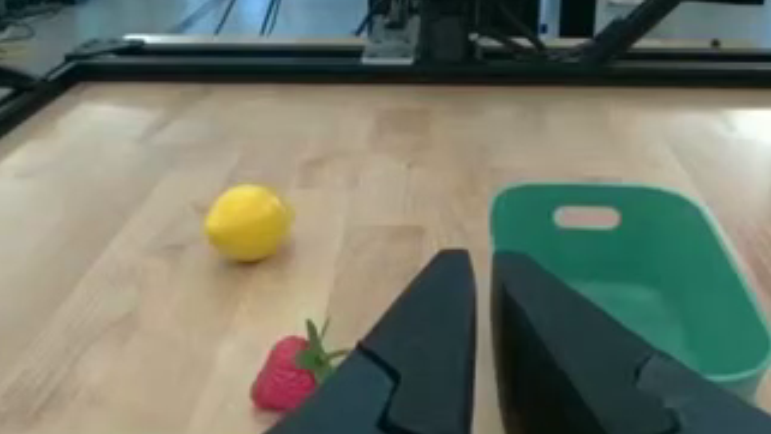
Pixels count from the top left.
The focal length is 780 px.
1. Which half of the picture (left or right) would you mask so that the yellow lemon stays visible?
right
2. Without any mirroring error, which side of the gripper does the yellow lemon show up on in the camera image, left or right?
left
